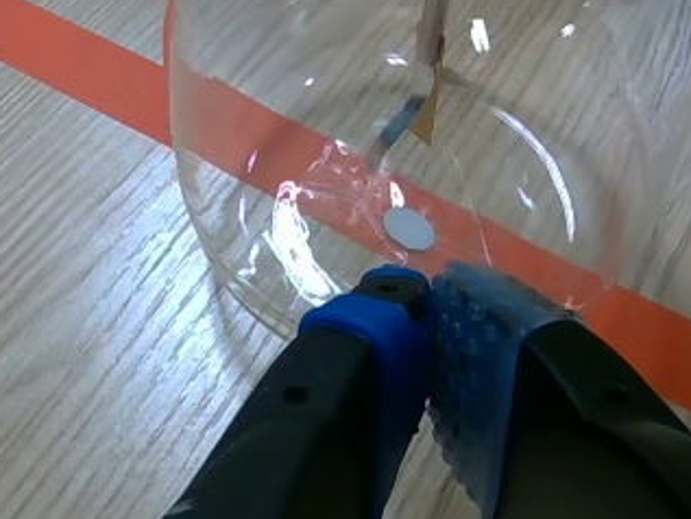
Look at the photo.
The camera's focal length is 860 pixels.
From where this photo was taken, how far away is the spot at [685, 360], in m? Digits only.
0.174

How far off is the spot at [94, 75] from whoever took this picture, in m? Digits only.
0.214

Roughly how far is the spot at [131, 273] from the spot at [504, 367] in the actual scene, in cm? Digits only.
10.6

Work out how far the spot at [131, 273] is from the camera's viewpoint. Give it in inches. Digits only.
7.3

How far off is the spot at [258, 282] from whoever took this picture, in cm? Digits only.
17.8

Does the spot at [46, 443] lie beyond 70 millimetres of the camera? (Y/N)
Y.

